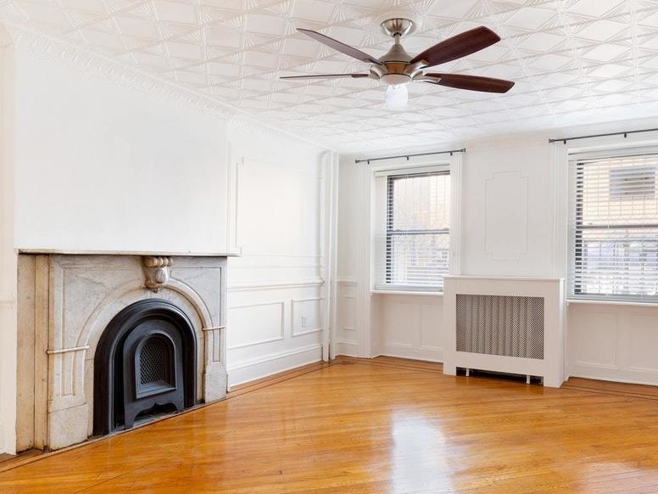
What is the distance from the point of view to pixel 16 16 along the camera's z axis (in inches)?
125

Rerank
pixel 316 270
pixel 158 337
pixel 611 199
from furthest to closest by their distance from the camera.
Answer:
pixel 316 270
pixel 611 199
pixel 158 337

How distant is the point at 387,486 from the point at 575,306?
3.43 meters

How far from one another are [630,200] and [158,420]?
4.73m

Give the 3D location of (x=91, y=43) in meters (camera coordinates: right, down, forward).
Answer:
(-1.49, -1.27, 3.49)

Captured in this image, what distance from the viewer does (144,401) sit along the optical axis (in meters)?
3.90

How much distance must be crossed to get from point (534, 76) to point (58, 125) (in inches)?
129

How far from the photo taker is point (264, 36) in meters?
3.25

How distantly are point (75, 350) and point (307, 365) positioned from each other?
2.89 meters

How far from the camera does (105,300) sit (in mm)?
3661

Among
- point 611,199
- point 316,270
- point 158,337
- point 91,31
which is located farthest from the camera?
point 316,270

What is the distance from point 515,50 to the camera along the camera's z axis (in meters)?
3.25

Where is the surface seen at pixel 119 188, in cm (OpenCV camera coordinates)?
(-152, -42, 398)

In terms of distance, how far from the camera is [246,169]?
17.1 feet

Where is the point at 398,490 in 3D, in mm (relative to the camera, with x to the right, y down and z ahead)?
(370, 1279, 2620)

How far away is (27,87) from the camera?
3.43 m

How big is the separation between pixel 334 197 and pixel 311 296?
4.03ft

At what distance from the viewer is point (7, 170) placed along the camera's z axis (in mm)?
3378

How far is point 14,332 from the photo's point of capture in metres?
3.31

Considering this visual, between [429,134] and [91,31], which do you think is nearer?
[91,31]

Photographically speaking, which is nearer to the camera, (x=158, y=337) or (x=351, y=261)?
(x=158, y=337)

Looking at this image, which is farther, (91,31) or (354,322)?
(354,322)

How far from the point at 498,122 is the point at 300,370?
3.29 m
